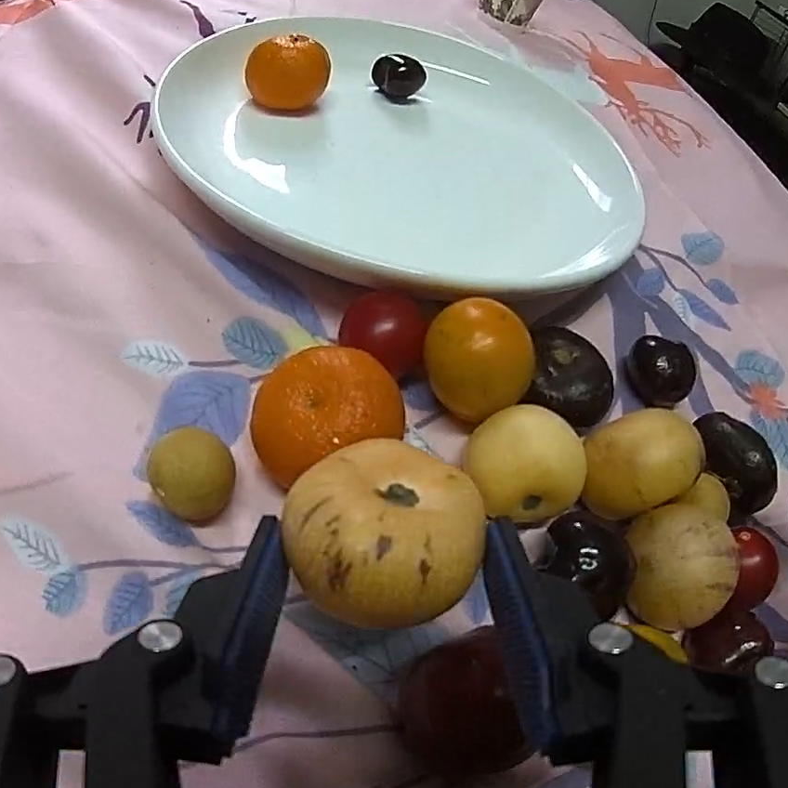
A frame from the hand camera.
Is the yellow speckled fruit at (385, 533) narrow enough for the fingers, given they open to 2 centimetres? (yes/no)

no

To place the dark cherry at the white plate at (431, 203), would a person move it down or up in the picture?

down

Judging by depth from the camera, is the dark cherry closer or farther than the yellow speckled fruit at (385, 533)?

farther

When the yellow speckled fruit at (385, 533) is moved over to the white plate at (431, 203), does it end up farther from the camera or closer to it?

farther

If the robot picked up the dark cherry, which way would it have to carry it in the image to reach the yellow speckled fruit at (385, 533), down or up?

down

